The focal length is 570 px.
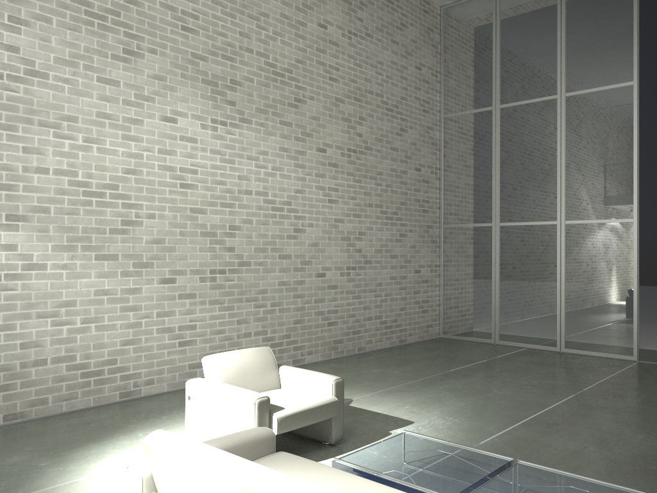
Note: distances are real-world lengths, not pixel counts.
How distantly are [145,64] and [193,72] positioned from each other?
0.59 metres

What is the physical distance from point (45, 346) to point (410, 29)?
24.7 feet

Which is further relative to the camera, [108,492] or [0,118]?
[0,118]

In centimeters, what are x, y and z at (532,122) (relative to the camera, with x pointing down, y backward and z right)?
(-199, -917, 329)

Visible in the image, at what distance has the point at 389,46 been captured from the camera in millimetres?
9181

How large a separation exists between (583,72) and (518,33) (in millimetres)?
1344

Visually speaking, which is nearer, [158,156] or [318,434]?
[318,434]

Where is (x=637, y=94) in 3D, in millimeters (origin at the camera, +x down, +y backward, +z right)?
(-2171, -8142, 4421)

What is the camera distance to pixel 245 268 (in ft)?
22.8

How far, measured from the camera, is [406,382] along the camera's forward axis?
6.68 metres

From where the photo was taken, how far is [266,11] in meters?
7.23

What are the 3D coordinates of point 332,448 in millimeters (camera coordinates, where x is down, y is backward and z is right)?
(1571, -4429, 27)

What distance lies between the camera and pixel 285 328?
293 inches

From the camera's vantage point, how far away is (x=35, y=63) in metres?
5.16

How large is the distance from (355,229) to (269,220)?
1719 millimetres

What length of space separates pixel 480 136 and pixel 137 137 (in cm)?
606

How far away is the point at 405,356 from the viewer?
27.5ft

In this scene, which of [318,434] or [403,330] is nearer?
[318,434]

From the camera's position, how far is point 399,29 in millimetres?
9384

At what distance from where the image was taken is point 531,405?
572cm

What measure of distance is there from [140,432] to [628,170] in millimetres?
7336

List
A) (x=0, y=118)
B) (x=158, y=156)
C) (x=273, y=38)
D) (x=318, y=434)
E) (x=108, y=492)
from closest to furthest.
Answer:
(x=108, y=492), (x=318, y=434), (x=0, y=118), (x=158, y=156), (x=273, y=38)

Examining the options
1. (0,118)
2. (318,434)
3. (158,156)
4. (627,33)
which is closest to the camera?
(318,434)
